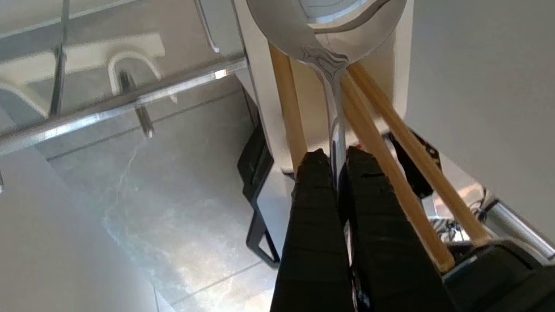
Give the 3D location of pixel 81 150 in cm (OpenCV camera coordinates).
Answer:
(-38.4, -1.0, 75.0)

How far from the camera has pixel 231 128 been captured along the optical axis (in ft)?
2.871

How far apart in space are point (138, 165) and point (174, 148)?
0.281 ft

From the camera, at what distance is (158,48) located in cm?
70.1

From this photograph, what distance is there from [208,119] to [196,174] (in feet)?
0.495

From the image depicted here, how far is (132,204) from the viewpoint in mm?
876

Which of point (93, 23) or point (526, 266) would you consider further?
point (93, 23)

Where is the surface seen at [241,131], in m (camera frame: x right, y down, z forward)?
(-0.085, -0.057, 0.891)

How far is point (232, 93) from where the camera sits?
82.6 centimetres

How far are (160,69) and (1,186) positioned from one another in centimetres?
35.8

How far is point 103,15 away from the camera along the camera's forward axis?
643 mm

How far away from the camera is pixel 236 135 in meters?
0.891

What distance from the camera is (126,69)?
0.694 m

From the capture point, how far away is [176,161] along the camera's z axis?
2.835ft

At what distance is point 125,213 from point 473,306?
0.755m

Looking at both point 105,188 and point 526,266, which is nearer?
point 526,266

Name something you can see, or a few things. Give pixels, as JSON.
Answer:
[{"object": "metal spoon", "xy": [333, 21]}, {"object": "chopsticks", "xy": [381, 152]}]
